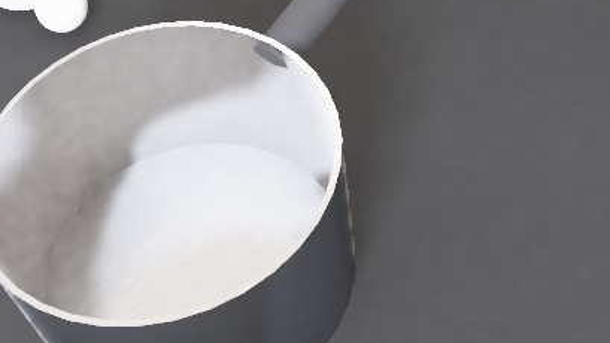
quick check: the spot at [187, 304] or the ball at [61, 6] closer to cam?
Looks like the spot at [187, 304].
Which is further into the scene, the spot at [76, 181] or the spot at [57, 337]?
The spot at [76, 181] is farther.
Report the point-to-point distance between the spot at [425, 130] and the ball at [61, 6]. Measure in meters.
Estimated: 0.239 m.
Can you measure the spot at [193, 237] to the spot at [276, 58] (meters)?
roughly 0.110 m
Estimate the distance from the camera to the spot at [425, 130]. Measure in meters.
It's 0.566 m away.
Estimate the camera's range to the spot at [193, 237]. Measure in meters.
Maybe 0.537 m.
How far does the camera sit from the spot at [276, 58] (meters)?
Depth: 0.490 m.
please estimate depth for the spot at [142, 49]
Measure in meters.
Somewhere near 0.515 m.
